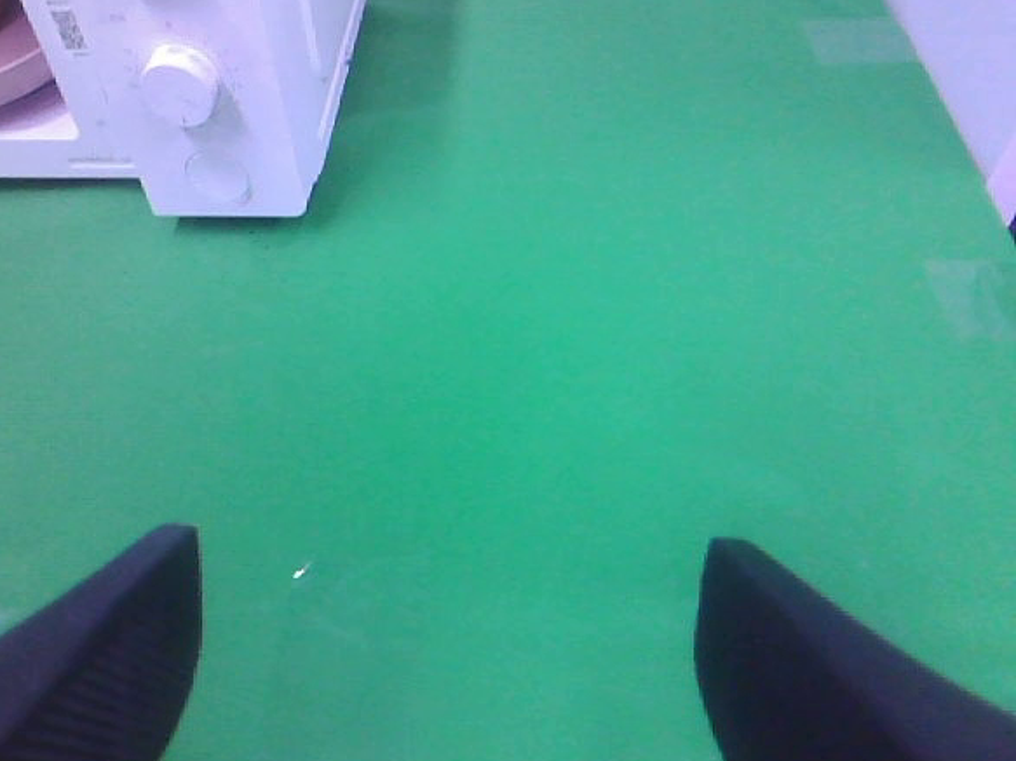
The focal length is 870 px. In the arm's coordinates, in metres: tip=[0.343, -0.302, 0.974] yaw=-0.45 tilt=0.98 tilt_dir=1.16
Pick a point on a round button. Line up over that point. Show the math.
Round button: at (182, 84)
Spot straight below the gripper: below the image
Error right in the image: about -0.139 m
Error up in the image: about 0.322 m
Image right, in the arm's axes = (cos(yaw), sin(yaw)) = (cos(-0.45), sin(-0.45)) = (0.900, -0.435)
Image up, in the arm's axes = (-sin(yaw), cos(yaw)) = (0.435, 0.900)
Move = error right * image right + error up * image up = -0.139 * (0.900, -0.435) + 0.322 * (0.435, 0.900) = (0.015, 0.350) m
Goal = tip + move = (0.343, -0.302) + (0.015, 0.350) = (0.358, 0.048) m
Length of the move = sqrt(0.015^2 + 0.350^2) = 0.350 m
Lined up to begin with (within 0.02 m)? 0.350 >= 0.02, so no
